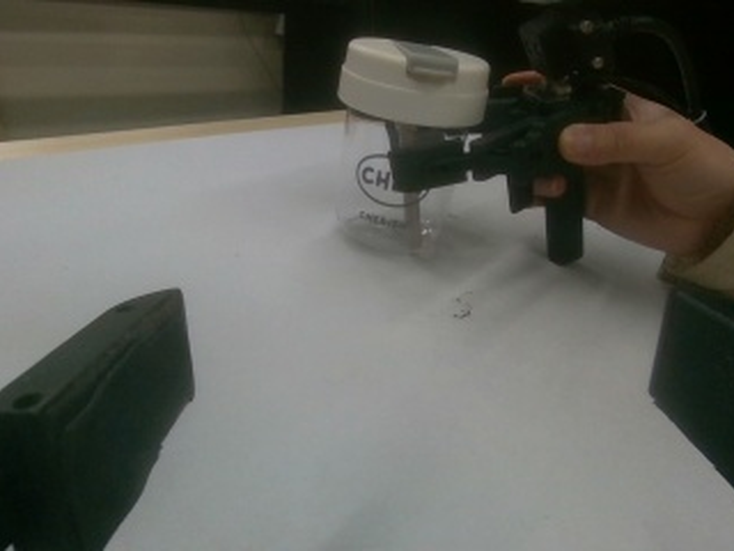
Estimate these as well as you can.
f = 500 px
real distance the surface at x=299, y=81 to the surface at x=225, y=37 (centimetres): 28.3
measured distance the surface at x=485, y=228 to the surface at x=24, y=350 (centimetres): 28.9
estimated depth of the surface at x=689, y=246 (centimetres): 28.2
camera range to the surface at x=24, y=350 (centimetres): 20.2
camera range to the surface at x=225, y=37 (centimetres): 171.2
